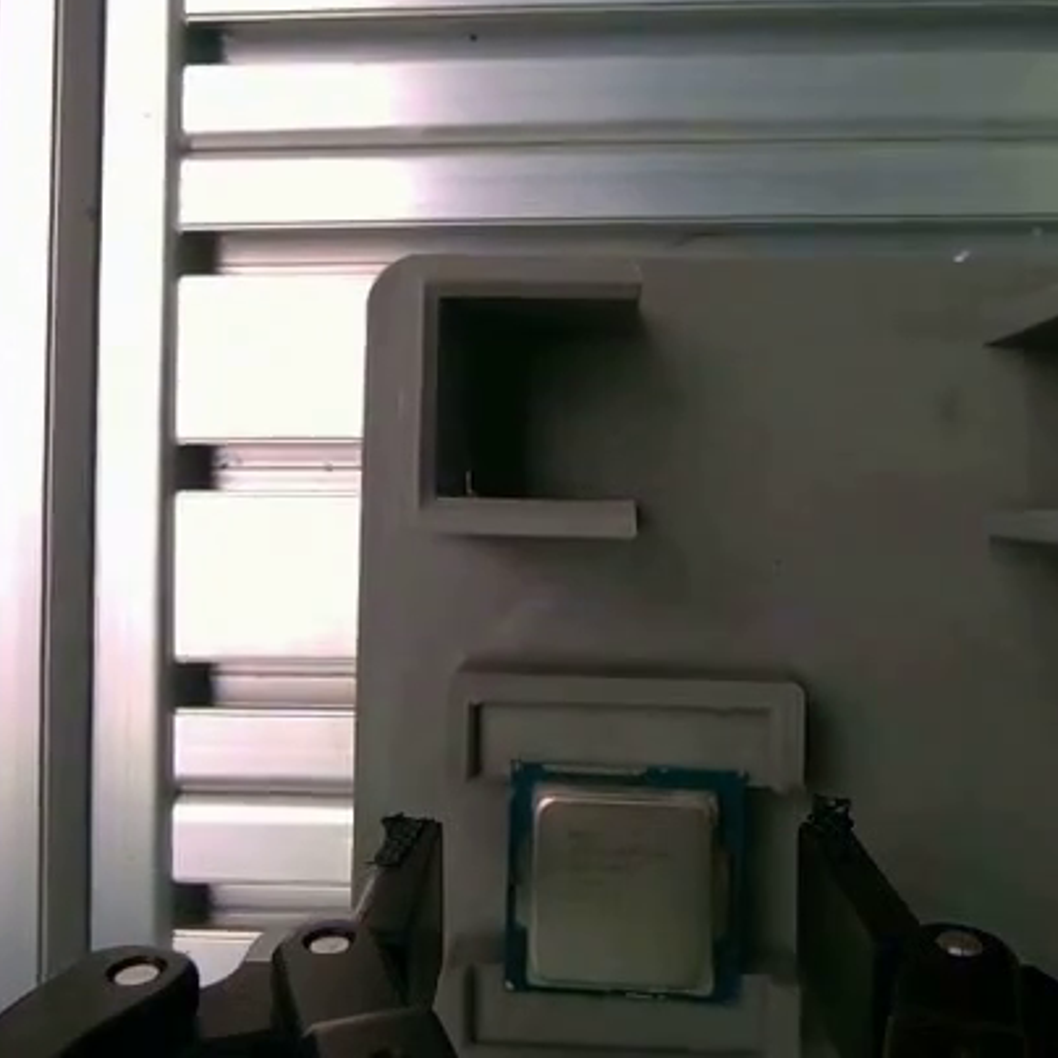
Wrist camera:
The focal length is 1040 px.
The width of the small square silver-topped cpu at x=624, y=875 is 1.2 in.
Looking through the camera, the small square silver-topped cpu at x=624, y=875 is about 6.5 in away.
